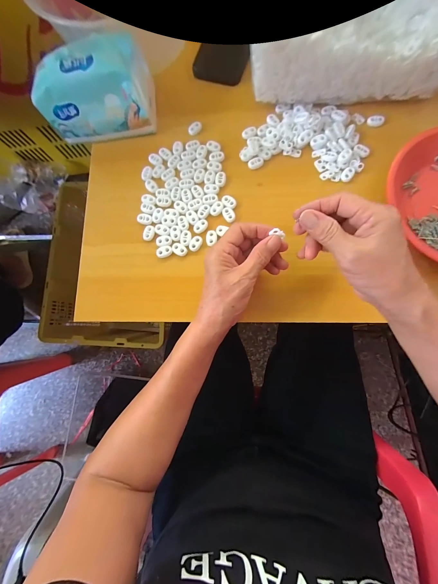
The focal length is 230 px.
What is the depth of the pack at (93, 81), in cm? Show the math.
Endpoints: (31, 88), (154, 88)
Real span ≈ 17.4 cm
Span in the image = 154 - 31 = 123 px
Distance from the camera = focal length * real span / span in the image = 230 * 17.4 / 123 = 32.5 cm
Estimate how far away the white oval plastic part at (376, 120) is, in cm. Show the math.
Endpoints: (366, 121), (385, 121)
Real span ≈ 2.8 cm
Span in the image = 385 - 366 = 19 px
Distance from the camera = focal length * real span / span in the image = 230 * 2.8 / 19 = 33.9 cm
